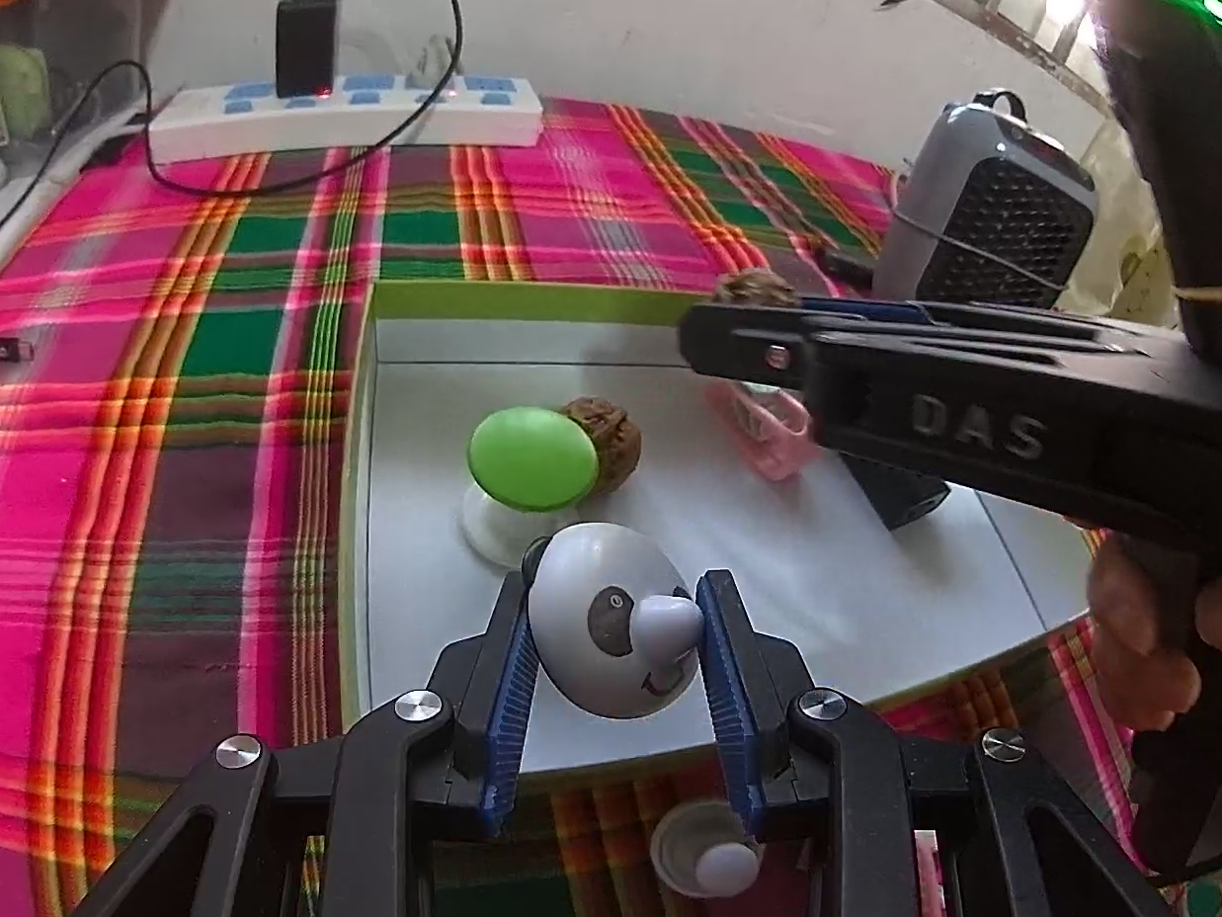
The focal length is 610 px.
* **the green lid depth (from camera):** 14.9cm
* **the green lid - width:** 3.2cm
